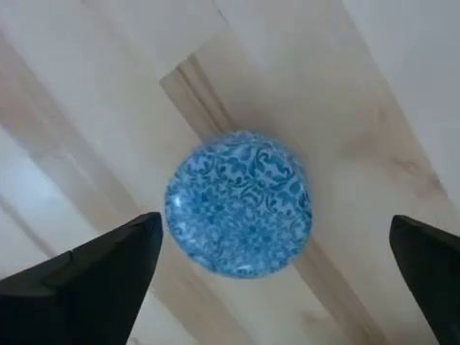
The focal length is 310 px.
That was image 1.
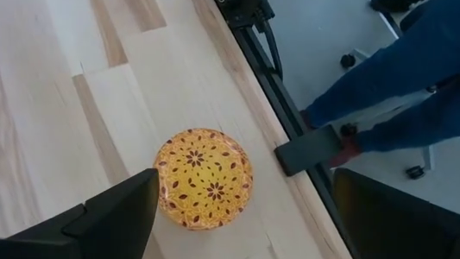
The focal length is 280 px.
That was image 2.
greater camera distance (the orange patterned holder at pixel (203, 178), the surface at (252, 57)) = the surface at (252, 57)
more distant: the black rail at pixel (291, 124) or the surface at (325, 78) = the surface at (325, 78)
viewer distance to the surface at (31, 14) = 22 cm
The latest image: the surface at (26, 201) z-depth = 17 cm
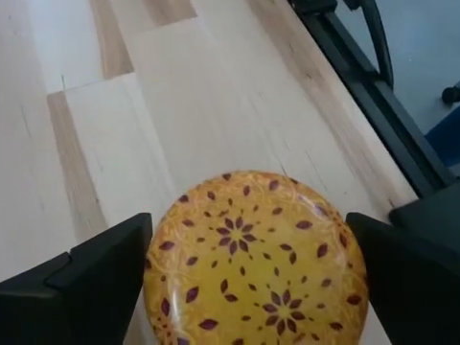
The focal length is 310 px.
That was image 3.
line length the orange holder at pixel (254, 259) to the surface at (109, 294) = 4 cm
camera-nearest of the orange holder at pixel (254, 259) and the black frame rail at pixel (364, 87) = the orange holder
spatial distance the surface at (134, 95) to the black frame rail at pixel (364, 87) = 12 cm
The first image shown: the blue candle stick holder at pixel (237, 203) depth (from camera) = 12 cm
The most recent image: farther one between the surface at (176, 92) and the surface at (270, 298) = the surface at (176, 92)
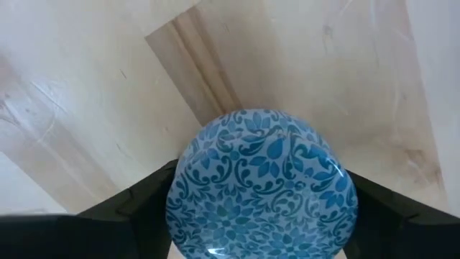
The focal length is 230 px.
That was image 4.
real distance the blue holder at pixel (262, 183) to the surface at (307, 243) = 3 cm
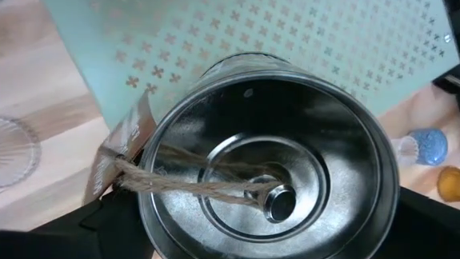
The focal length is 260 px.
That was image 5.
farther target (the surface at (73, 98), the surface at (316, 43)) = the surface at (73, 98)
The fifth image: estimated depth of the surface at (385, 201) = 8 cm
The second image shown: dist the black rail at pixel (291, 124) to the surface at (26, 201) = 21 cm
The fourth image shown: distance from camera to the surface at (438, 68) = 9 cm
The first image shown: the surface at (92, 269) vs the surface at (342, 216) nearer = the surface at (92, 269)
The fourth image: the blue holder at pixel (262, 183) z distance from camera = 7 cm
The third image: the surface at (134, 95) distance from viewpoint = 15 cm
